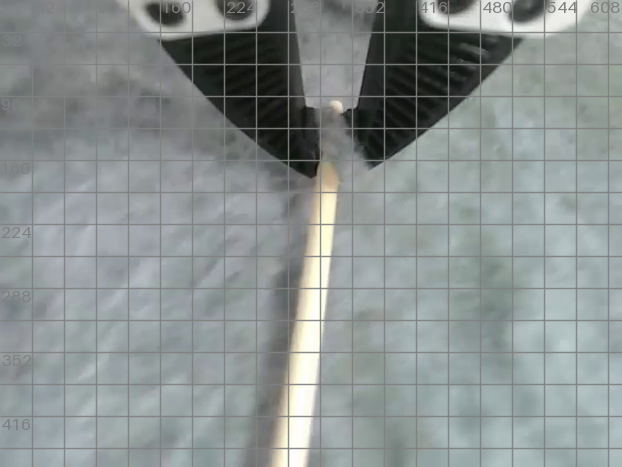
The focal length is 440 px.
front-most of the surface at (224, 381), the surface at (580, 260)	the surface at (224, 381)
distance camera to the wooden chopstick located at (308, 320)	0.099 m
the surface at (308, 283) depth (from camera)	0.104 m
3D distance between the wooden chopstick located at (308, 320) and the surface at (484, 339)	0.050 m
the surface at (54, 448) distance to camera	0.081 m
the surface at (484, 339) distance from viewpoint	0.115 m
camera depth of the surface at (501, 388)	0.109 m
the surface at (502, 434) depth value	0.103 m
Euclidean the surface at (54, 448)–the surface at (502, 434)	0.096 m
